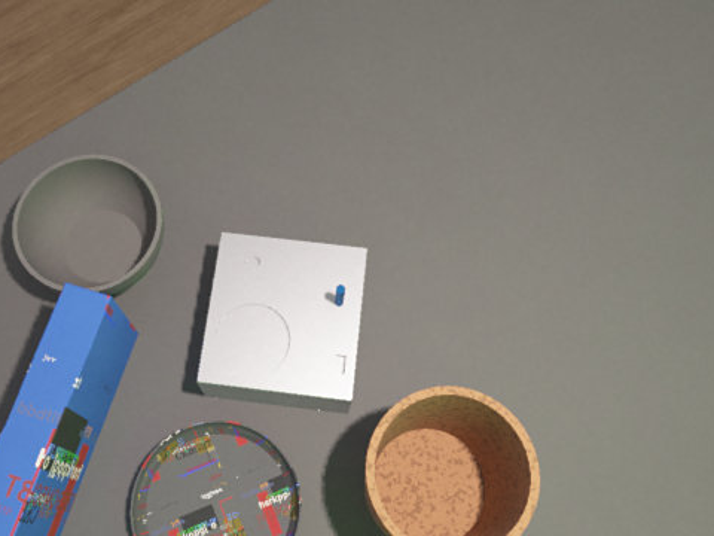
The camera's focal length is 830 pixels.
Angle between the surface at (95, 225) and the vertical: 90 deg
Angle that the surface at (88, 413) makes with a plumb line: 0 deg
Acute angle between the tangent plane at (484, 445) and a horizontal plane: 87 deg
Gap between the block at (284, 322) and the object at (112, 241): 4.1 cm
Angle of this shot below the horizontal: 70 deg
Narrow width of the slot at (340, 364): 0.7 cm
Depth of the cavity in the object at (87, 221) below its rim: 4.6 cm
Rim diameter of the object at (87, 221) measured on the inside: 9.5 cm
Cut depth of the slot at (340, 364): 0.6 cm
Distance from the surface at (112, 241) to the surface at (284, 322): 15.3 cm
